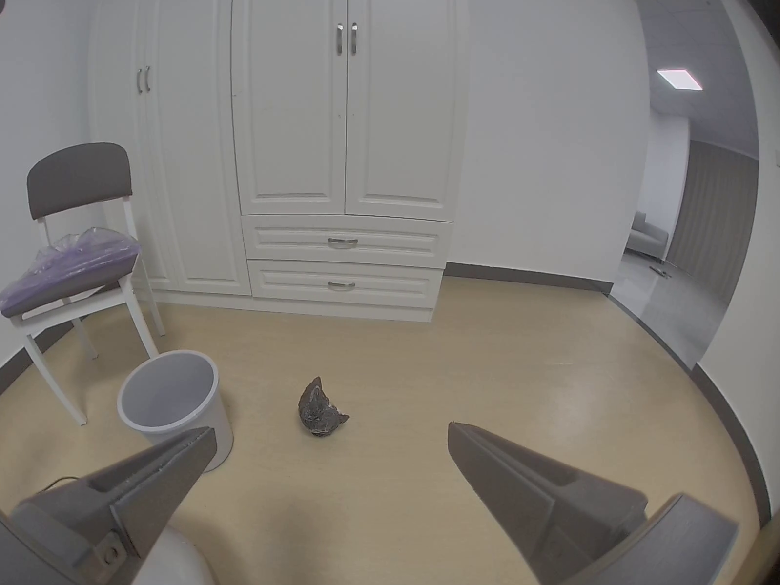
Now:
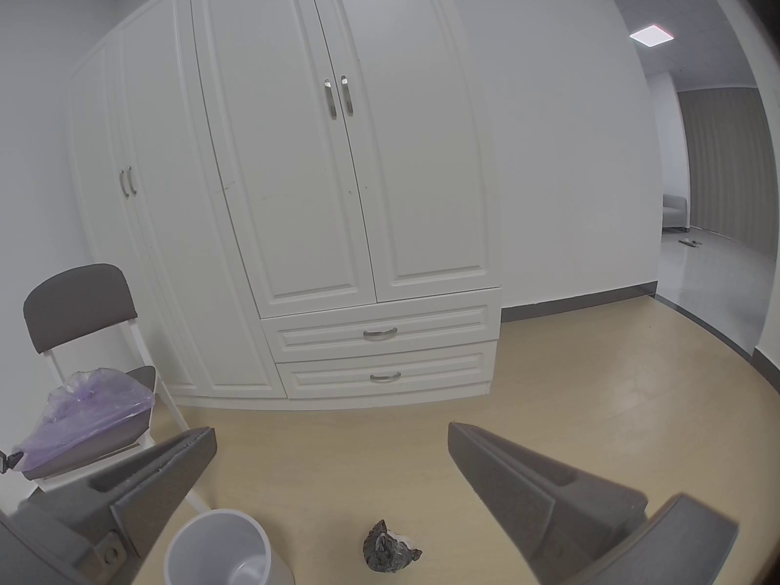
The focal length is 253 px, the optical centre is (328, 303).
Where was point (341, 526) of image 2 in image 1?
[282, 398]
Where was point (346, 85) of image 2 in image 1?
[355, 31]
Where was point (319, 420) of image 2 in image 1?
[277, 320]
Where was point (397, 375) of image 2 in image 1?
[351, 285]
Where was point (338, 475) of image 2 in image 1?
[286, 360]
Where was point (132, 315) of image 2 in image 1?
[128, 192]
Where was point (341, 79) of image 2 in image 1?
[352, 25]
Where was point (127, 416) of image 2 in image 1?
[114, 259]
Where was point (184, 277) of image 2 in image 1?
[179, 170]
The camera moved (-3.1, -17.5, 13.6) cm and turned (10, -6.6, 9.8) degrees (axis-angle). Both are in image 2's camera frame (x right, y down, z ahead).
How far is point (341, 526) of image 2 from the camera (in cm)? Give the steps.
Match in image 1: (282, 398)
Lens distortion: too large to triangulate
Estimated depth ~ 54.3 cm
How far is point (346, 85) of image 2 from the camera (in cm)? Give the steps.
Match in image 1: (355, 31)
Lens distortion: too large to triangulate
Estimated depth ~ 54.2 cm
